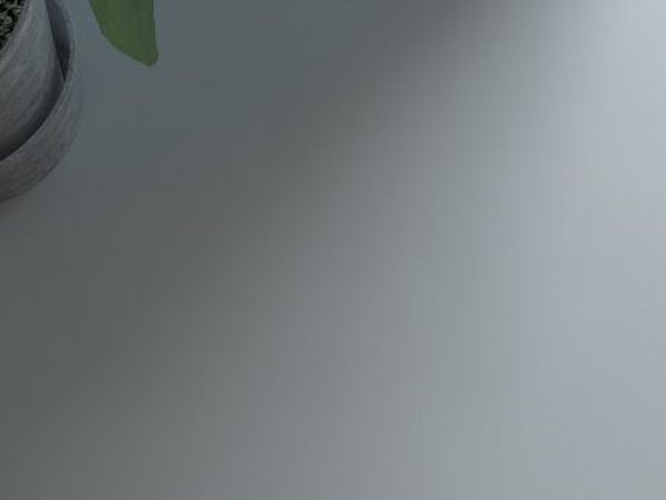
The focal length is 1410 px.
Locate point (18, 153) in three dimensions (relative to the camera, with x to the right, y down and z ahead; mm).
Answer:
(-348, -106, 1559)

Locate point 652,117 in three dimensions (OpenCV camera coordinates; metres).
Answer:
(0.36, -0.15, 1.61)

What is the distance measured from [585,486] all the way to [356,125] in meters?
0.47

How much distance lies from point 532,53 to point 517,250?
24cm

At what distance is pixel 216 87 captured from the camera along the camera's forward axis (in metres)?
1.69

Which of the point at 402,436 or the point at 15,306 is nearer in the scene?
the point at 402,436

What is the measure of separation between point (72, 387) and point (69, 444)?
0.06m

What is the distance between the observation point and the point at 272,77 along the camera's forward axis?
1.68m

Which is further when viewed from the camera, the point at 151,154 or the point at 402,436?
the point at 151,154

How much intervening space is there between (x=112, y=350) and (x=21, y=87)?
1.01ft

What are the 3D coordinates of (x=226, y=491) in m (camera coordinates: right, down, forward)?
(-0.11, 0.24, 1.52)

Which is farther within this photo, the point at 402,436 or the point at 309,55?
the point at 309,55

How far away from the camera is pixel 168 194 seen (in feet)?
5.40

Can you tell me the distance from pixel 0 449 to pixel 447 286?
51 centimetres

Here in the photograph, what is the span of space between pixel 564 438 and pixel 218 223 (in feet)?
1.45

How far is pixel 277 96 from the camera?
1674mm

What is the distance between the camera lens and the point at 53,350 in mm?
1596

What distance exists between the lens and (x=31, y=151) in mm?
1575

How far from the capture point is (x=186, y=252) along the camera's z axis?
1.62 meters

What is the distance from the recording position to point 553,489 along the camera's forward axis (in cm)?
148

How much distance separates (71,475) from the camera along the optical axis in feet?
5.07
